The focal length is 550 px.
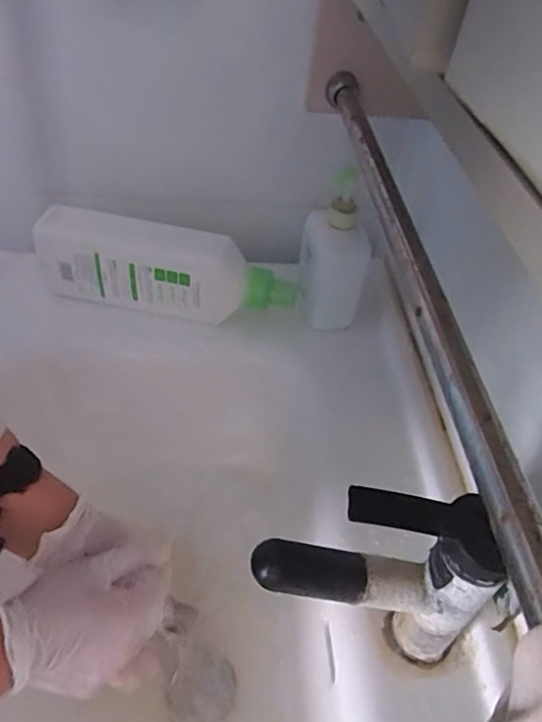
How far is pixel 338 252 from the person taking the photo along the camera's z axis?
592 millimetres

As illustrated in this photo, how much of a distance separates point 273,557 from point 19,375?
0.437 metres

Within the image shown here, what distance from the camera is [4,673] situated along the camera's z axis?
0.328 metres

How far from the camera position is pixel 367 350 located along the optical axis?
0.609 metres

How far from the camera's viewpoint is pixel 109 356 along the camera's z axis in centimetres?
63.0

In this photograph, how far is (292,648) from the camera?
0.516 m

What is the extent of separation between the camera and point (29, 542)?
394 mm

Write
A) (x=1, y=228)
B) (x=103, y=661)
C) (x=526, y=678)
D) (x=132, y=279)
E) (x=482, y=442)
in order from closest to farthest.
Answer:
(x=526, y=678) → (x=482, y=442) → (x=103, y=661) → (x=132, y=279) → (x=1, y=228)

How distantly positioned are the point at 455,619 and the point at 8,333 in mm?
546

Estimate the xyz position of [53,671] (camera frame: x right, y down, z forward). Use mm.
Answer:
(-146, 208, 367)

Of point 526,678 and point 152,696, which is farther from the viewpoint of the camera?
point 152,696

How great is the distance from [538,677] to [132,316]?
21.41 inches

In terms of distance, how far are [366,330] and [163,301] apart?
0.748ft

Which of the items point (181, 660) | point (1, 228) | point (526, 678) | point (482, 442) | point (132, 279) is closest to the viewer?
point (526, 678)

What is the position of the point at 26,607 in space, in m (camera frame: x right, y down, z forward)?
(-0.158, 0.159, 0.355)

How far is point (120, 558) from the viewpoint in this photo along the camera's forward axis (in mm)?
399

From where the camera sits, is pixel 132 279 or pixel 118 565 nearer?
pixel 118 565

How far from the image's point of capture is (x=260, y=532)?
0.568 meters

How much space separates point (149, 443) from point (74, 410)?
0.094m

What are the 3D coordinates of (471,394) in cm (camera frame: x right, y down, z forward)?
(8.6, 1.5, 23.6)

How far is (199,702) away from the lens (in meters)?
0.473

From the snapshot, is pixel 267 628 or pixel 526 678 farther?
pixel 267 628

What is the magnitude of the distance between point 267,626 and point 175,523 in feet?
0.452
